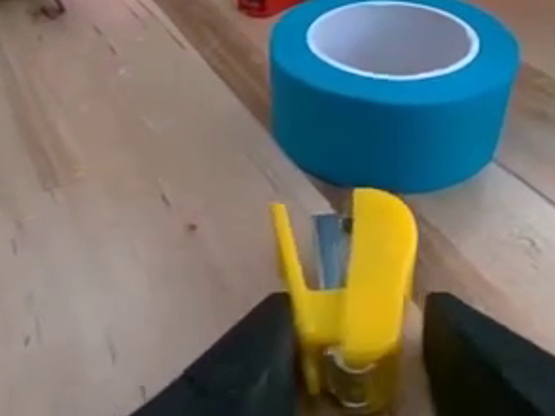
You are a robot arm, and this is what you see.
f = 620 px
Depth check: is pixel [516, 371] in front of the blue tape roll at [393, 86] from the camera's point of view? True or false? True.
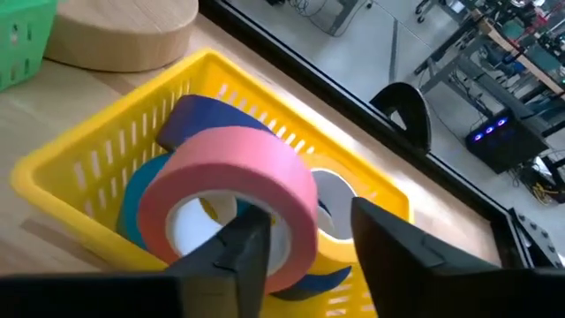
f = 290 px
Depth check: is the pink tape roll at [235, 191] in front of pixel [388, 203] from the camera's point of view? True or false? True.
